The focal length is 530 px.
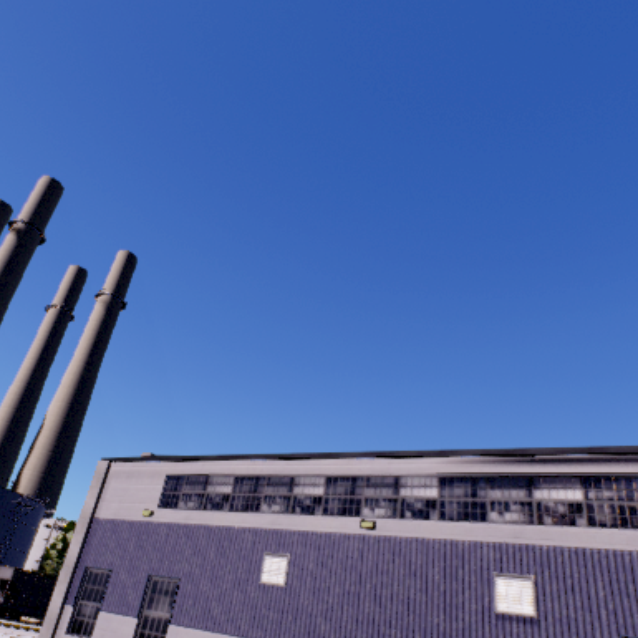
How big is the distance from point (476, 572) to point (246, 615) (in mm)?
7464

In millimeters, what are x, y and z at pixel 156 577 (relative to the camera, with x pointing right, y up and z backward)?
(-6205, -9918, -18901)

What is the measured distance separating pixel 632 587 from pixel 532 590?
7.26 feet

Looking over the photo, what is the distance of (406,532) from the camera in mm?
16168

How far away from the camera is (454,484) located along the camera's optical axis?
16.6 m

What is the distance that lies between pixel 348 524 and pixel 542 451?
6.27 m

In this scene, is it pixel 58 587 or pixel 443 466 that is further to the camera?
pixel 58 587

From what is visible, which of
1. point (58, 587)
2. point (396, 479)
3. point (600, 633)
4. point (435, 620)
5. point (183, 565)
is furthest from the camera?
point (58, 587)

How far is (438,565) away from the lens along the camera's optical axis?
15.3 metres

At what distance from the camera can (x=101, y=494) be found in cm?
2221

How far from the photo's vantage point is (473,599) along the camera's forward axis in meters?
14.5

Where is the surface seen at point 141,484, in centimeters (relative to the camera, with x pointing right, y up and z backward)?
(-767, -724, -2159)

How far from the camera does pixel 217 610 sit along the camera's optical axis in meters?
17.1

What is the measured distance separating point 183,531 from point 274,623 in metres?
5.28

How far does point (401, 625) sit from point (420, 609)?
698 millimetres

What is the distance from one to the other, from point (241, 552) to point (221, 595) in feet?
5.04

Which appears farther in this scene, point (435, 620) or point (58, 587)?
point (58, 587)

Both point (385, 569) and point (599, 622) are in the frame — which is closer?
point (599, 622)

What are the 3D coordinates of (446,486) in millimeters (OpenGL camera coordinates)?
(3867, -5333, -16672)

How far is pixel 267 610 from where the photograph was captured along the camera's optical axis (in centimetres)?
1641

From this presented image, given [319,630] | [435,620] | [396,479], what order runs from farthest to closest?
[396,479], [319,630], [435,620]

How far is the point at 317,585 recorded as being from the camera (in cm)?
1627

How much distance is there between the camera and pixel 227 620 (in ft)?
54.9
